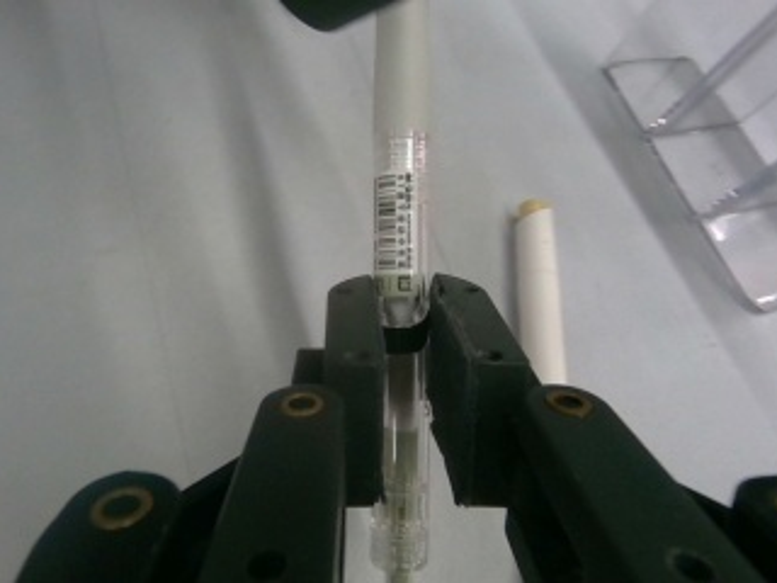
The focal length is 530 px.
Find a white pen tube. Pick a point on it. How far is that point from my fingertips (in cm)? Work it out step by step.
Where the fingertips would meet: at (397, 321), depth ≈ 11.2 cm
White pen tube: at (540, 321), depth ≈ 16.5 cm
Ahead = object depth − fingertip depth = 16.5 − 11.2 = 5.3 cm
Right of the fingertips ≈ 4.9 cm
Down from the fingertips ≈ 0.3 cm
Straight-line distance = √(ahead² + right² + down²) = √(5.3² + 4.9² + 0.3²) = 7.2 cm
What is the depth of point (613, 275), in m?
0.191
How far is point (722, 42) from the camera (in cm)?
26.9
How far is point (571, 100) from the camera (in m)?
0.225
